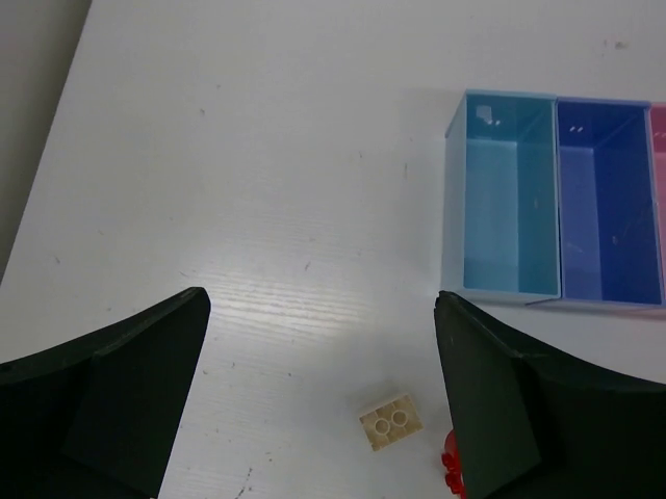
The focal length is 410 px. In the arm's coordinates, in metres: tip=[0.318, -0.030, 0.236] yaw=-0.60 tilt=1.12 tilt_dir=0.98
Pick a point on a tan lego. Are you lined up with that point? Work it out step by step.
Tan lego: pixel (389, 420)
Spot straight below the gripper: (329, 331)
Error right in the picture: about 0.051 m
Error up in the picture: about -0.073 m
Picture right, in the arm's axes = (cos(yaw), sin(yaw)) = (cos(-0.60), sin(-0.60)) = (0.825, -0.565)
Picture up, in the arm's axes = (-sin(yaw), cos(yaw)) = (0.565, 0.825)
Move = error right * picture right + error up * picture up = 0.051 * (0.825, -0.565) + (-0.073) * (0.565, 0.825) = (0.001, -0.089) m
Goal = tip + move = (0.318, -0.030) + (0.001, -0.089) = (0.319, -0.119) m
Distance to move = sqrt(0.001^2 + (-0.089)^2) = 0.089 m
Lined up (within 0.02 m)? 0.089 >= 0.02, so no
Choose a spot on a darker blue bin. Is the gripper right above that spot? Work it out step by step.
Darker blue bin: pixel (610, 187)
Spot straight below the gripper: (329, 331)
Error right in the picture: about 0.253 m
Error up in the picture: about 0.128 m
Picture right, in the arm's axes = (cos(yaw), sin(yaw)) = (cos(-0.60), sin(-0.60)) = (0.825, -0.565)
Picture up, in the arm's axes = (-sin(yaw), cos(yaw)) = (0.565, 0.825)
Move = error right * picture right + error up * picture up = 0.253 * (0.825, -0.565) + 0.128 * (0.565, 0.825) = (0.281, -0.037) m
Goal = tip + move = (0.318, -0.030) + (0.281, -0.037) = (0.599, -0.067) m
Distance to move = sqrt(0.281^2 + (-0.037)^2) = 0.283 m
Lined up (within 0.02 m)? 0.283 >= 0.02, so no
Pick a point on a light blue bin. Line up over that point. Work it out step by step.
Light blue bin: pixel (454, 207)
Spot straight below the gripper: (329, 331)
Error right in the picture: about 0.107 m
Error up in the picture: about 0.104 m
Picture right, in the arm's axes = (cos(yaw), sin(yaw)) = (cos(-0.60), sin(-0.60)) = (0.825, -0.565)
Picture up, in the arm's axes = (-sin(yaw), cos(yaw)) = (0.565, 0.825)
Move = error right * picture right + error up * picture up = 0.107 * (0.825, -0.565) + 0.104 * (0.565, 0.825) = (0.147, 0.025) m
Goal = tip + move = (0.318, -0.030) + (0.147, 0.025) = (0.465, -0.005) m
Distance to move = sqrt(0.147^2 + 0.025^2) = 0.149 m
Lined up to begin with (within 0.02 m)? 0.149 >= 0.02, so no
